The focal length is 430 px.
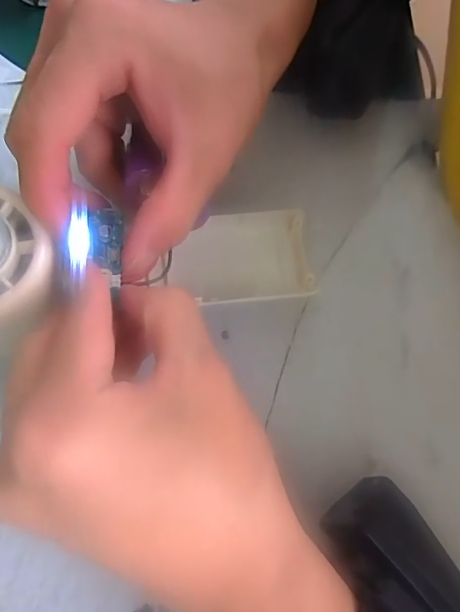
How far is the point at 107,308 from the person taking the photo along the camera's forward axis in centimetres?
13.4

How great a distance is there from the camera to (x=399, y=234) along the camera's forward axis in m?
0.237

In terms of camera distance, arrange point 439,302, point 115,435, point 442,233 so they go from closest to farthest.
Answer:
point 115,435 < point 439,302 < point 442,233

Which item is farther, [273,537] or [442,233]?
[442,233]

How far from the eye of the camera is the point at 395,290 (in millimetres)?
218

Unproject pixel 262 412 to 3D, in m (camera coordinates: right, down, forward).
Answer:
(0.014, 0.052, 0.195)

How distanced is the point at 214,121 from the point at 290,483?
5.73 inches

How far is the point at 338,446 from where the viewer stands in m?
0.191

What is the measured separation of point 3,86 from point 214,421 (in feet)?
0.777

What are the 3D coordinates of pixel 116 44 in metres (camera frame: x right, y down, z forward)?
(-0.036, -0.079, 0.142)

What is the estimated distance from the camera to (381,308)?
8.44 inches

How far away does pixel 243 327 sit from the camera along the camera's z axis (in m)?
0.211

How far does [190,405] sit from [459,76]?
0.215 meters

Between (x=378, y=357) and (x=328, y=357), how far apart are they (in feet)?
0.078

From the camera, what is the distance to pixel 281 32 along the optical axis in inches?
7.77

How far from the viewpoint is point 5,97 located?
0.806ft

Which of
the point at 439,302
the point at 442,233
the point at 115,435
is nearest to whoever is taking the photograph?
the point at 115,435

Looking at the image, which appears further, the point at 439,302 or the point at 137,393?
the point at 439,302

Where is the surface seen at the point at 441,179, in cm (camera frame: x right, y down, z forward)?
(11.3, -6.4, 25.0)

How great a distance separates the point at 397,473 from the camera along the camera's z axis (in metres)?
0.188

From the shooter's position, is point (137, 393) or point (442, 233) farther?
point (442, 233)

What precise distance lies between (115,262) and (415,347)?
5.72 inches
